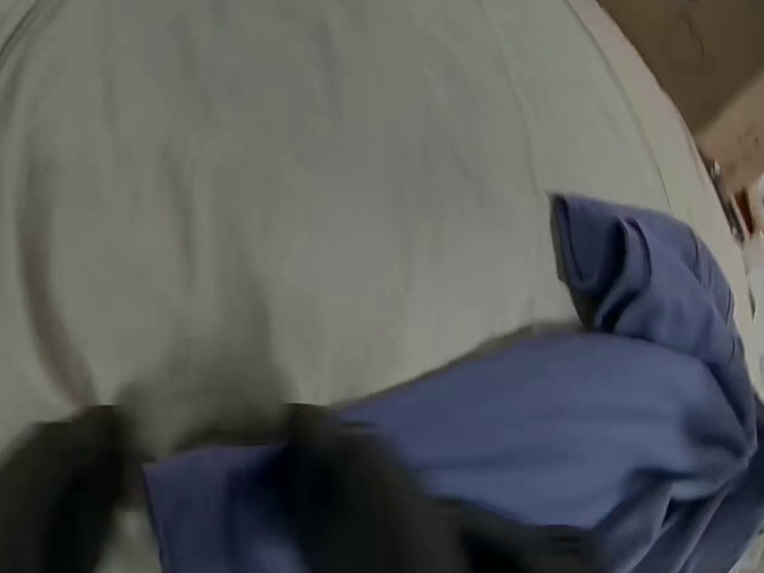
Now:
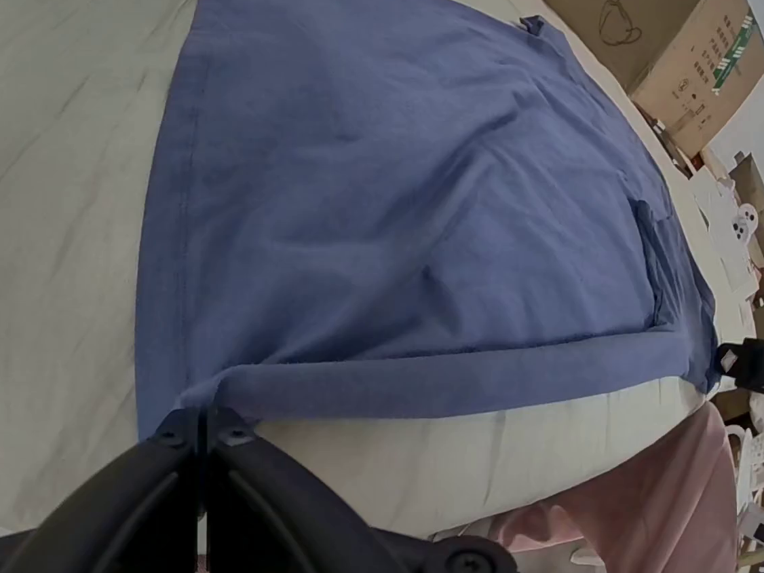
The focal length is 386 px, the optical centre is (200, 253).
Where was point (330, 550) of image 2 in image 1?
on the gripper
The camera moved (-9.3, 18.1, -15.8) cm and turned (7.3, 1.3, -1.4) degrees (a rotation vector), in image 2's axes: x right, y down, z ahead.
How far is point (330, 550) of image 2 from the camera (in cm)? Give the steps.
In image 1: it moves with the camera, so can't triangulate
Estimated depth: about 5.0 cm
